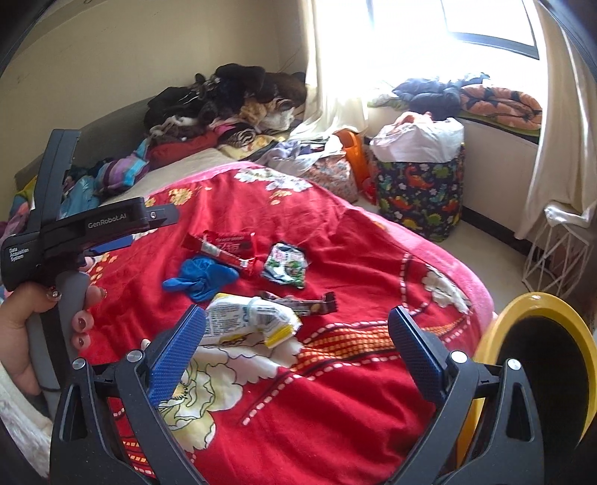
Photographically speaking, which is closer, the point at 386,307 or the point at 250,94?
the point at 386,307

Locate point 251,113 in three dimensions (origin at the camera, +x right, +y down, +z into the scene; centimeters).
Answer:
(-33.1, -94.3, 143.2)

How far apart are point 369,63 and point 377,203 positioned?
122.0cm

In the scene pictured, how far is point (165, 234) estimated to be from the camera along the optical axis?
1.286 feet

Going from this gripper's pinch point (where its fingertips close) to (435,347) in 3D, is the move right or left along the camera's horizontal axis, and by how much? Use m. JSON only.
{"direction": "right", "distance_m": 0.054}

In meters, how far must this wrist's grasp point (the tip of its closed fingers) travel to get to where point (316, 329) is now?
0.090

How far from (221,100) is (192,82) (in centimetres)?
81.7

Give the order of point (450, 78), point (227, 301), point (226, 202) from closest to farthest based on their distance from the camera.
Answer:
point (227, 301) → point (226, 202) → point (450, 78)

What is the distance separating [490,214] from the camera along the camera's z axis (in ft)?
3.267

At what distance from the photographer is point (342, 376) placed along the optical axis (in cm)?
16.5

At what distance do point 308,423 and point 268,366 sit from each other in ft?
0.194

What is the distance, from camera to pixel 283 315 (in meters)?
0.190

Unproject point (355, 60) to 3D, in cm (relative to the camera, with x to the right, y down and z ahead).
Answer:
(44.3, -140.4, 128.3)

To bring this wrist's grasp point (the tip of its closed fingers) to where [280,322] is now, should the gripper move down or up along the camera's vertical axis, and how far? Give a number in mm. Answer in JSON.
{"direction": "down", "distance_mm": 29}

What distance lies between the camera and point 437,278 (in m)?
0.232

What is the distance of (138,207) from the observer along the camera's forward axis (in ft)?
0.382

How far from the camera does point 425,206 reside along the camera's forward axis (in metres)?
0.984

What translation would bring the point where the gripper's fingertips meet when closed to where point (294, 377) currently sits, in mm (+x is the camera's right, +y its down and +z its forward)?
(-3, 69, 31)

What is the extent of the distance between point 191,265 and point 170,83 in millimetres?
2341

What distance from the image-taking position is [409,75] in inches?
46.80

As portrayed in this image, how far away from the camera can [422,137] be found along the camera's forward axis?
0.826m

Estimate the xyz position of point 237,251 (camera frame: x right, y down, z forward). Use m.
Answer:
(-0.080, 0.008, 0.301)

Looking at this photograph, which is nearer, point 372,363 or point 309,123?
point 372,363

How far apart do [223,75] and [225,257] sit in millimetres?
1738

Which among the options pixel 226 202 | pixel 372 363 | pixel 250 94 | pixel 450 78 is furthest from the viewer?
pixel 250 94

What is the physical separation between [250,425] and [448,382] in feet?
0.495

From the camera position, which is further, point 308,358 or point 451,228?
point 451,228
